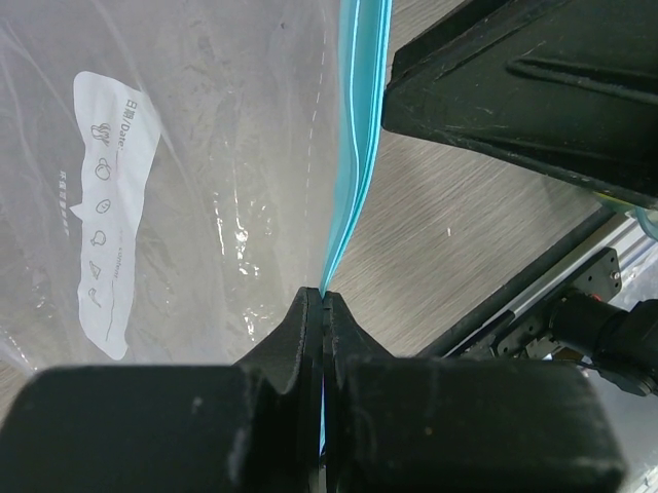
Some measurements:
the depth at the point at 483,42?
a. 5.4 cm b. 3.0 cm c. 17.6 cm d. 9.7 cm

d

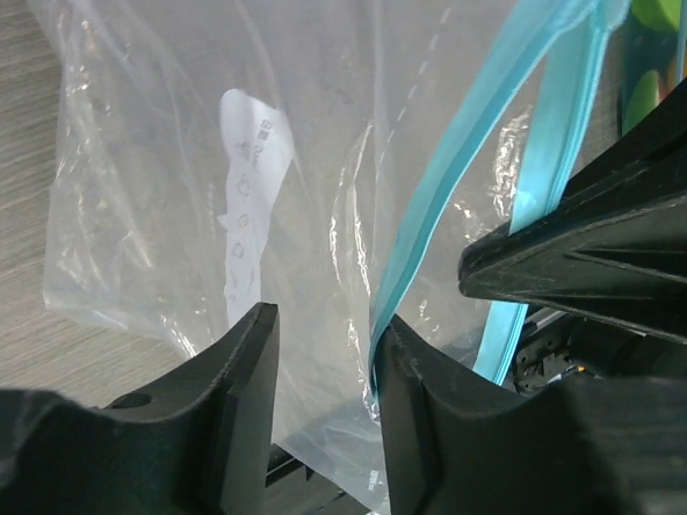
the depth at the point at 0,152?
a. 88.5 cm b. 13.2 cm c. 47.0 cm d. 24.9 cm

d

